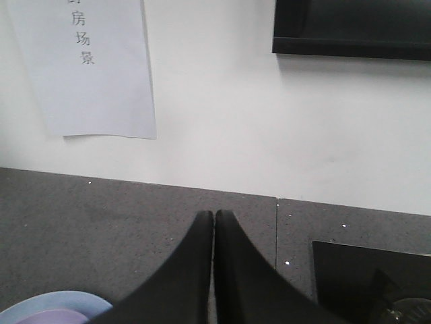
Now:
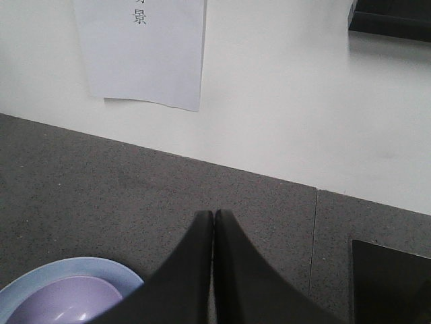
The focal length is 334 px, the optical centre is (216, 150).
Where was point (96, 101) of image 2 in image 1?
[55, 140]
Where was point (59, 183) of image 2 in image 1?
[25, 224]
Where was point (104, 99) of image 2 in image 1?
[64, 137]
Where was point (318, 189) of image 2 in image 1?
[277, 198]
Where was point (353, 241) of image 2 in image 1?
[313, 242]
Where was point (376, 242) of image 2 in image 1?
[333, 241]
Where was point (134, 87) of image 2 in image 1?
[92, 122]
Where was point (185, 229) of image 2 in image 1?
[154, 252]
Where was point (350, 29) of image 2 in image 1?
[273, 52]
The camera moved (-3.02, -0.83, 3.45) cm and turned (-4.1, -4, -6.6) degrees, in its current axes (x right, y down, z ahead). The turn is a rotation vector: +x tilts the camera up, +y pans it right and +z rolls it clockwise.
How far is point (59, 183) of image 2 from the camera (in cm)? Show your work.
Match in image 1: (25, 224)
Lens distortion: small
With the camera's turn undone = (25, 224) rotated by (4.1, 4, 6.6) degrees = (51, 177)
Disparity in x = 51 - 59 = -8 px, too small to triangulate
Depth by eye ≈ 60.9 cm
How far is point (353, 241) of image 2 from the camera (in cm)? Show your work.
Match in image 1: (313, 242)
Lens distortion: small
With the camera's turn undone = (313, 242) rotated by (4.1, 4, 6.6) degrees = (327, 230)
Disparity in x = 327 - 353 = -26 px
Pixels from centre = 327 - 216 = 111 px
Depth = (focal length · move right - pixels from centre · move ahead) / disparity = (334 · (-3.02) - 111 · 3.45) / (-26) = (-1008.68 - 382.95) / (-26) = -1391.63 / (-26) = 53.5 cm
